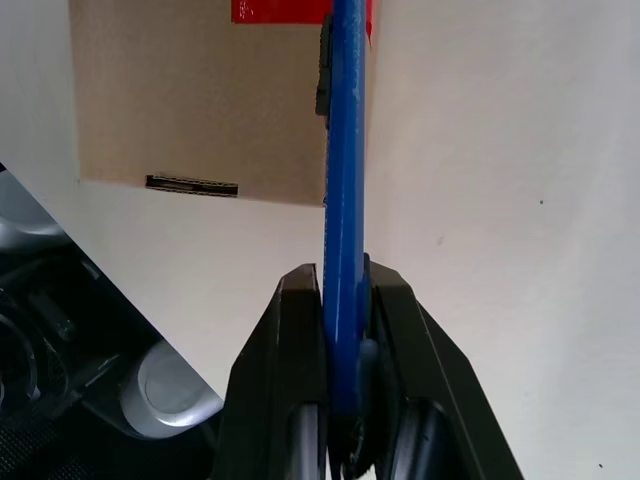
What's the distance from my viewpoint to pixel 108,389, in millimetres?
about 349 mm

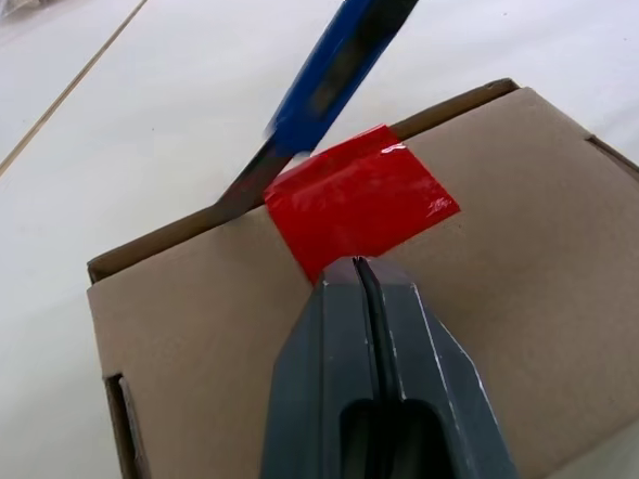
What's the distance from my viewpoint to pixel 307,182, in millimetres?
about 120 mm

